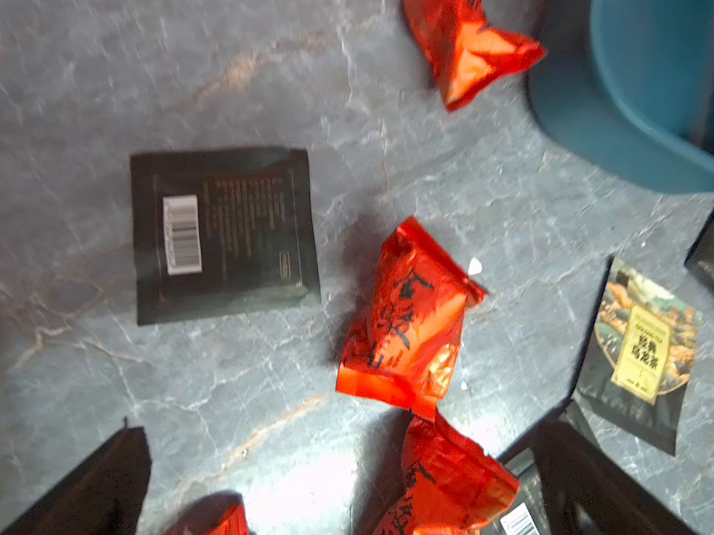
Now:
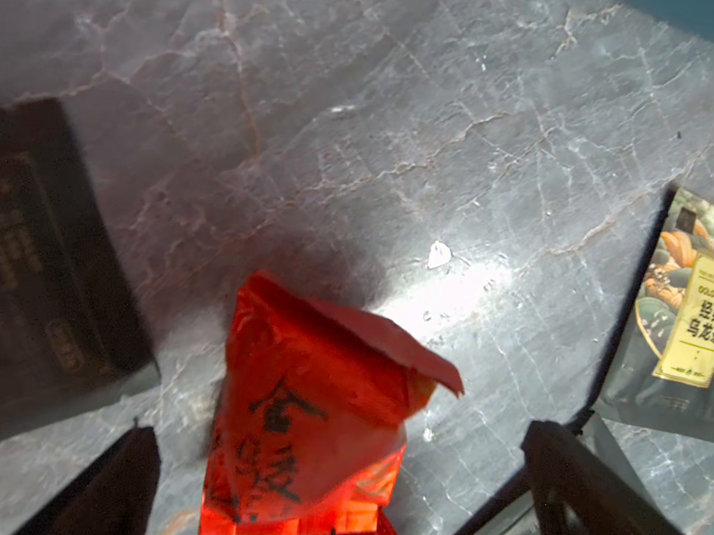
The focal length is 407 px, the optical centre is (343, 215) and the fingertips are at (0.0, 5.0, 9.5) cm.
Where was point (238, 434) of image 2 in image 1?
[383, 302]
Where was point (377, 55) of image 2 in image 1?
[448, 156]
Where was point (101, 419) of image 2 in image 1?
[285, 318]
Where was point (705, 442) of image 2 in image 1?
[660, 452]
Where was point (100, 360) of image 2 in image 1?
[298, 279]
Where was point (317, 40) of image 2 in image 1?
[421, 145]
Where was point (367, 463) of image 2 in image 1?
[446, 332]
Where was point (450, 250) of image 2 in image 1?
[481, 265]
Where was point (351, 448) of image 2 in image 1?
[443, 308]
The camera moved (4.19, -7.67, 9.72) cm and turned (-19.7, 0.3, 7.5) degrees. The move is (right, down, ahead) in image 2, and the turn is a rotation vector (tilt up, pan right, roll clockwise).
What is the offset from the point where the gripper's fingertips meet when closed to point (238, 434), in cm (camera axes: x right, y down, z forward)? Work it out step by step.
Same point in image 1: (383, 302)
Lens distortion: small
Without the rotation = (383, 302) rotated by (19.7, -0.3, -7.5) degrees = (382, 155)
Parallax in y = 155 - 434 = -279 px
Pixels from centre = 155 - 215 = -60 px
Depth = (focal length * move down - pixels from centre * move ahead) / parallax = (407 * (-7.67) - (-60) * 9.72) / (-279) = (-3121.69 - (-583.2)) / (-279) = -2538.49 / (-279) = 9.1 cm
Right of the camera ~ -2.3 cm
Down from the camera ~ 4.6 cm
Offset = (right, down, depth) - fingertips = (-2.3, 4.6, 9.1) - (0.0, 5.0, 9.5) = (-2.3, -0.4, -0.4) cm
Would the fingertips close on that exact spot? maybe
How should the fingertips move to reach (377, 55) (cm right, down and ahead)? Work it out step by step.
Same point in image 1: (448, 156)
Lens distortion: small
Without the rotation = (448, 156) rotated by (19.7, -0.3, -7.5) degrees = (439, -16)
Parallax in y = -16 - 55 = -71 px
Pixels from centre = -16 - 215 = -231 px
Depth = (focal length * move down - pixels from centre * move ahead) / parallax = (407 * (-7.67) - (-231) * 9.72) / (-71) = (-3121.69 - (-2245.32)) / (-71) = -876.37 / (-71) = 12.3 cm
Right of the camera ~ 1.0 cm
Down from the camera ~ -4.5 cm
Offset = (right, down, depth) - fingertips = (1.0, -4.5, 12.3) - (0.0, 5.0, 9.5) = (1.0, -9.5, 2.8) cm
Would the fingertips close on that exact spot? no
